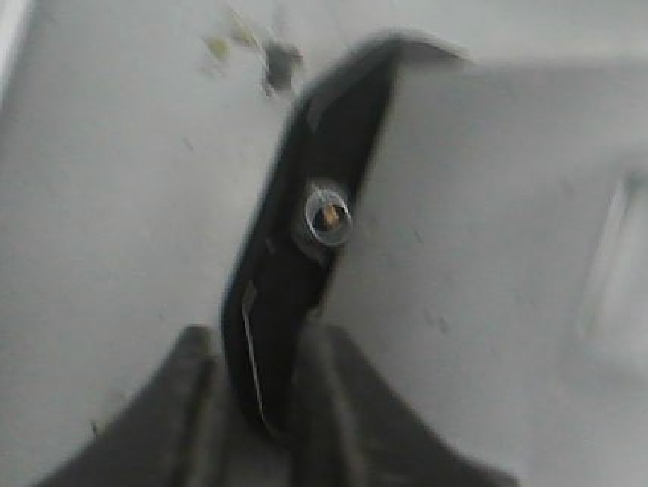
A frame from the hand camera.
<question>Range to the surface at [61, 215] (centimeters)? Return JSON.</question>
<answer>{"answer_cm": 97.1}</answer>
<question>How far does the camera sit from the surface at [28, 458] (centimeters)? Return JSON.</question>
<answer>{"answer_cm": 95.8}</answer>
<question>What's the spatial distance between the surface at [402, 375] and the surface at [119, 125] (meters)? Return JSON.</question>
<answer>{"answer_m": 0.540}</answer>
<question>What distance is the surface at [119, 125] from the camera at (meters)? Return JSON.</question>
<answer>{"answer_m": 0.984}</answer>
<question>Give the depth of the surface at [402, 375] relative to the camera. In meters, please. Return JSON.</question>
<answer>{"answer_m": 0.671}</answer>
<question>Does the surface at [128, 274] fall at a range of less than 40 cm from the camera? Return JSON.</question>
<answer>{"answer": false}</answer>
